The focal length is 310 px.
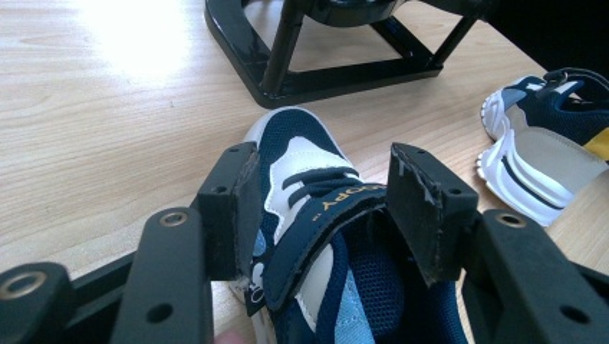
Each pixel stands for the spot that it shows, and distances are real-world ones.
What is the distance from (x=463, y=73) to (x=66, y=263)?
47.6 cm

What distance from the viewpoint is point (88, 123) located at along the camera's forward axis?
0.683 feet

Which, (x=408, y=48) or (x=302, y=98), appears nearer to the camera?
(x=302, y=98)

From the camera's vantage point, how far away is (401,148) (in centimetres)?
10.7

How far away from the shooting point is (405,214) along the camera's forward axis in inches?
3.91

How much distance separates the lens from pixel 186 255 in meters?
0.06

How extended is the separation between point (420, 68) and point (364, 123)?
0.452ft

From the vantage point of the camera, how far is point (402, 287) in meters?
0.14

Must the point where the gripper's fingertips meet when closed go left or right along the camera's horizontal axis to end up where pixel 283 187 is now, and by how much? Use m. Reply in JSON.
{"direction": "left", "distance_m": 0.021}

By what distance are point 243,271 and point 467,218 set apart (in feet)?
0.20

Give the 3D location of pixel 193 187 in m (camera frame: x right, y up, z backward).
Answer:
(-0.074, -0.010, -0.207)

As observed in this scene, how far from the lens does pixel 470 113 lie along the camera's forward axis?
375 mm

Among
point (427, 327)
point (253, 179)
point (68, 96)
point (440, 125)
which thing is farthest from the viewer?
point (440, 125)

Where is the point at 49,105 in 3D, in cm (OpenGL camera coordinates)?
(-17.0, 4.5, -20.6)

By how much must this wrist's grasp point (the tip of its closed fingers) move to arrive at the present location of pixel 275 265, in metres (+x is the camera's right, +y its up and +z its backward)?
(-0.021, -0.035, -0.011)

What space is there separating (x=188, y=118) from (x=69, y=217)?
10.2 cm

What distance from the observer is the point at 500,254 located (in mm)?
61

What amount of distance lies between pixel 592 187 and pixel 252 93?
41.1 centimetres

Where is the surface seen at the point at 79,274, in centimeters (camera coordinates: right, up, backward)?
(-11.5, -5.3, -15.9)

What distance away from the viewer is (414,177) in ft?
0.30

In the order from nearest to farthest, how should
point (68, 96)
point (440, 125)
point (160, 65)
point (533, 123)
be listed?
point (68, 96) → point (160, 65) → point (533, 123) → point (440, 125)

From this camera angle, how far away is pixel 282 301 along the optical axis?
0.11 meters

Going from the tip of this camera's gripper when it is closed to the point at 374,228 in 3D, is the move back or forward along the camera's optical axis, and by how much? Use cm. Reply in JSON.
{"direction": "forward", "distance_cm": 3.9}

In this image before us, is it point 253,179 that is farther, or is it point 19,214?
point 19,214

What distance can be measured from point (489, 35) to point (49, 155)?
65.5 centimetres

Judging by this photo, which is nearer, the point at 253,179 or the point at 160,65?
the point at 253,179

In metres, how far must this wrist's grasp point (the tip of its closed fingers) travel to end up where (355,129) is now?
0.19
